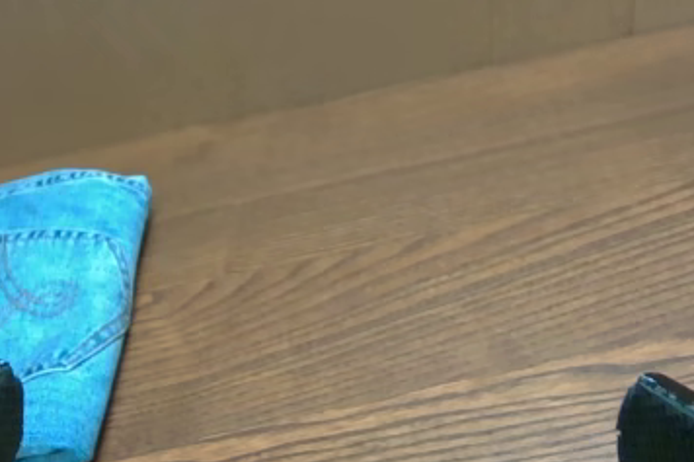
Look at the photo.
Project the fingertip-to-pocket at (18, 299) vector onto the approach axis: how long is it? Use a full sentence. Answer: The axial distance from the jaws to the pocket at (18, 299) is 21.8 cm.
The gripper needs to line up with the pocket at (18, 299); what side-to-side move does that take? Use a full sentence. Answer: Compared with the fingertips, the pocket at (18, 299) sits off to the side by 17.3 cm to the left.
